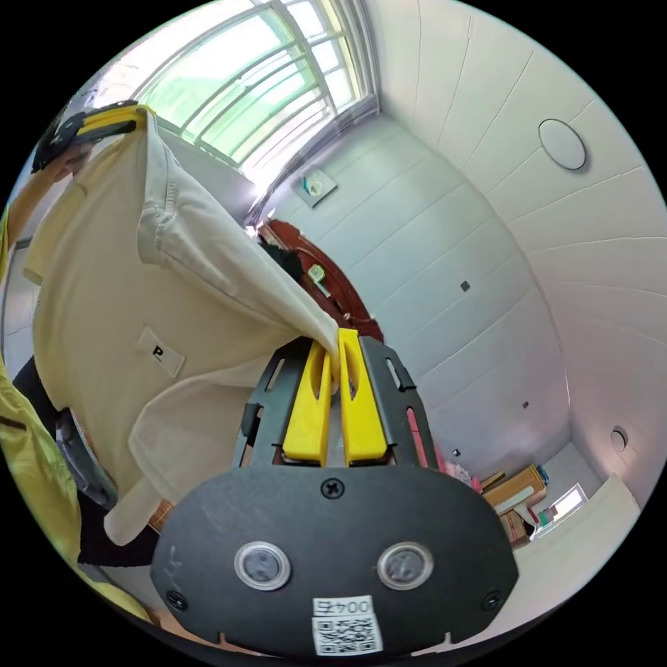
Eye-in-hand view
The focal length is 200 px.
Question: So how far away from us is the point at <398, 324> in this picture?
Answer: 212 cm

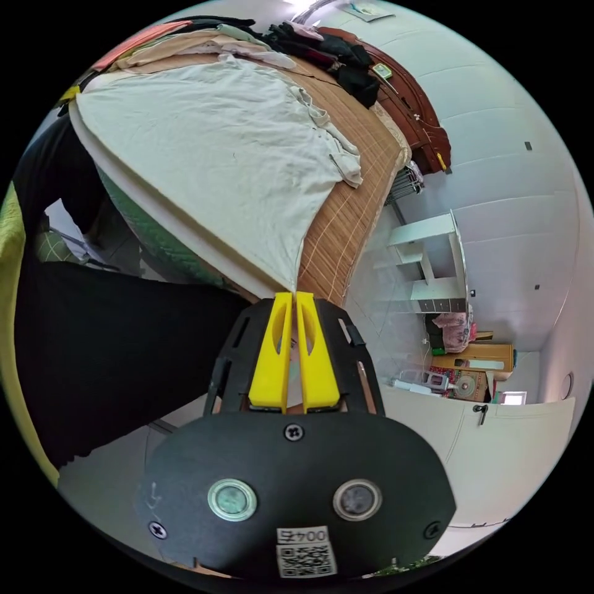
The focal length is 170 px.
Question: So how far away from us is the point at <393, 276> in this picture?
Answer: 167 cm

